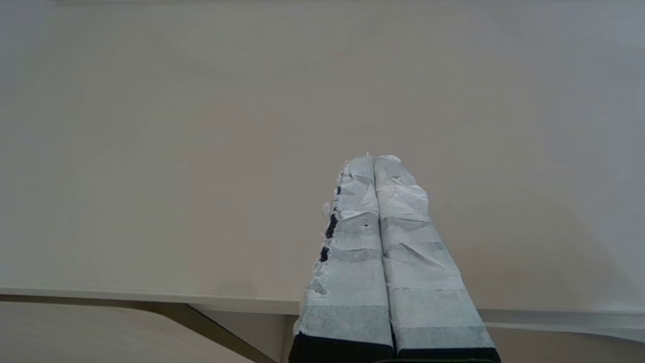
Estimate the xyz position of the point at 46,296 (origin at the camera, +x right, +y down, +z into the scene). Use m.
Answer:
(-0.164, 0.068, 0.234)

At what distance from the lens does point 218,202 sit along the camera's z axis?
0.26 meters

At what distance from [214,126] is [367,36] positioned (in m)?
0.15

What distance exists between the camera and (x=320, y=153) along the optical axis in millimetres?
270

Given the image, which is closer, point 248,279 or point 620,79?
point 248,279

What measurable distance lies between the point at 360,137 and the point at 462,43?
0.423ft

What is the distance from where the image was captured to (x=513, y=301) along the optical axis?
207 mm

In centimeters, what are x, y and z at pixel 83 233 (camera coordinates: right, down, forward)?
(-15.4, 3.4, 25.4)

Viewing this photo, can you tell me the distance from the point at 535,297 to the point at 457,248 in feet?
0.16

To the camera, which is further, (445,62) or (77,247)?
(445,62)

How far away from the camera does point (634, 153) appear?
0.818 feet

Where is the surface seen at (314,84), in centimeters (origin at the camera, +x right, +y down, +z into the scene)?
(-0.6, -7.5, 30.4)

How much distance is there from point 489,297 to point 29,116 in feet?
1.17

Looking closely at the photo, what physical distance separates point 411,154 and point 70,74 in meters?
0.29

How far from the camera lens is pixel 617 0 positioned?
332mm

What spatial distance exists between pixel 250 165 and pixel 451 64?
175mm

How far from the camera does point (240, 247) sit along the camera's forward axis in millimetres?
239

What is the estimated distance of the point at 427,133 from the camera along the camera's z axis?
10.69 inches

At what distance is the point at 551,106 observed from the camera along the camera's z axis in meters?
0.28

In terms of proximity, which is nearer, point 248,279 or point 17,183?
point 248,279

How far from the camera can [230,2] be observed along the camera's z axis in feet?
1.20
